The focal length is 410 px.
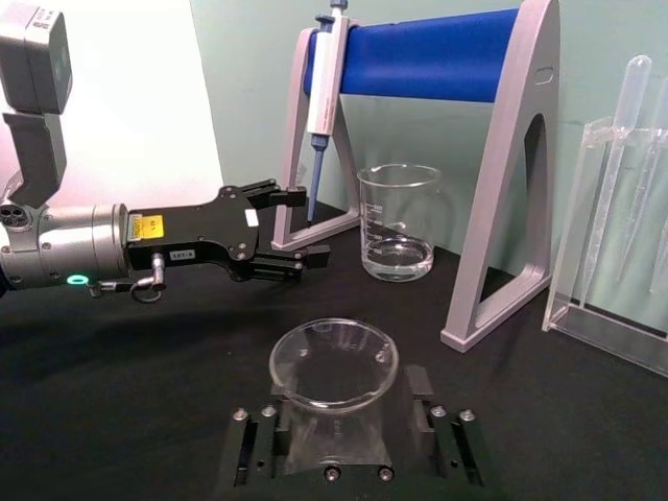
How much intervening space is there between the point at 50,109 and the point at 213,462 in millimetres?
236

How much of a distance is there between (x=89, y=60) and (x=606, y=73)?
90.6cm

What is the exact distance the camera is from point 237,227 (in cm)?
32.0

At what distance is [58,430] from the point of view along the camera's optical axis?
0.307 meters

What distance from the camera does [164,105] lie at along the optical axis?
0.939m

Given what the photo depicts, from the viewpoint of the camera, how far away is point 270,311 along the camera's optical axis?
1.423ft

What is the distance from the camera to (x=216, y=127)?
100.3 cm

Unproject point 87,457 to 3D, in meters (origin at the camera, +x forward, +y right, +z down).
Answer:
(0.285, -0.171, 0.145)

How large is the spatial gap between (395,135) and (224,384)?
15.36 inches

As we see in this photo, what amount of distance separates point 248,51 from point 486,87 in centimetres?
58.7

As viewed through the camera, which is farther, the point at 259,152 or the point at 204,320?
the point at 259,152

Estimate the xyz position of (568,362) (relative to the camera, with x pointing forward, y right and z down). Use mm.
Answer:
(343, 199, 94)

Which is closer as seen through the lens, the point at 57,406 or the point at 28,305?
the point at 57,406

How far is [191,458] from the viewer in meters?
0.279

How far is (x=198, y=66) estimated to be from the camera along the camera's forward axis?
949 millimetres

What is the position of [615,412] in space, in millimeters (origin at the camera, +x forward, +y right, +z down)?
(295, 206, 117)

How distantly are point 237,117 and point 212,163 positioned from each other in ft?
0.641

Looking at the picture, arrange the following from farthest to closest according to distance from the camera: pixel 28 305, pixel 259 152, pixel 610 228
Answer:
pixel 259 152, pixel 28 305, pixel 610 228

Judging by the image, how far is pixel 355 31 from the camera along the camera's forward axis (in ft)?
1.417

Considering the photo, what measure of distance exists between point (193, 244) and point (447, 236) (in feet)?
1.146

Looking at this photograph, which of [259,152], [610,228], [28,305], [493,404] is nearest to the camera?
[493,404]

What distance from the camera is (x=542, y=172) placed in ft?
1.215

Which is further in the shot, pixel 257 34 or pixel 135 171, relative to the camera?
pixel 135 171
